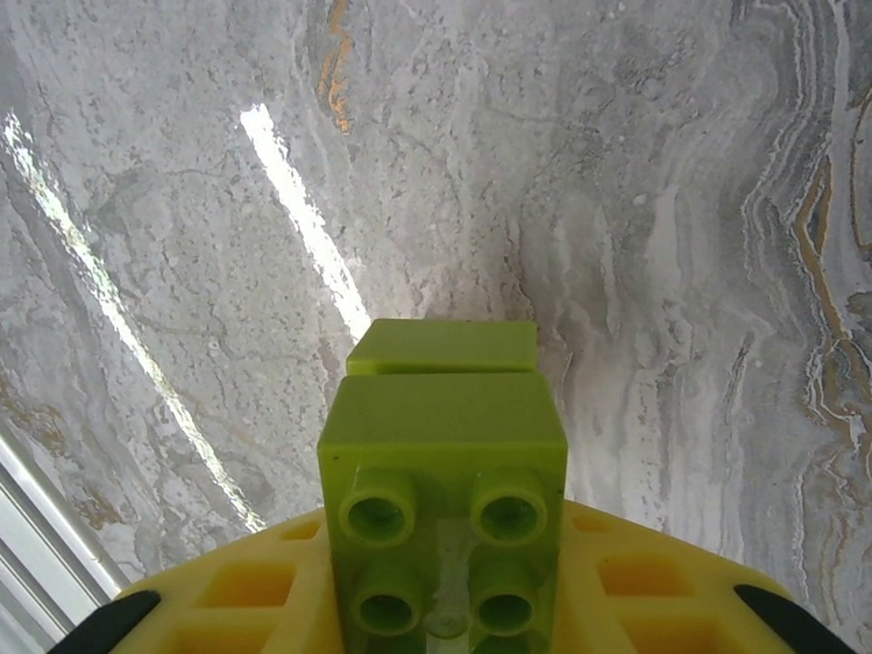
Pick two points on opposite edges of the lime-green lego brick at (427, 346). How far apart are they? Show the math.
Physical size ≈ 3.1 cm
Endpoints: (356, 346), (536, 346)
Size in pixels = 536 - 356 = 180 px
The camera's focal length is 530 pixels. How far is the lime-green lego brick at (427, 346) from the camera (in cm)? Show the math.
Distance = focal length · physical size / size in pixels = 530 · 3.1 / 180 = 9.1 cm
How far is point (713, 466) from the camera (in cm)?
14.9
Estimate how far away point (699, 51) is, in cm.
11.2
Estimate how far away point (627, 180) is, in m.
0.124
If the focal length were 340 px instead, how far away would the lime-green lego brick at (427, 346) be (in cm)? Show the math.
Distance = focal length · physical size / size in pixels = 340 · 3.1 / 180 = 5.9 cm
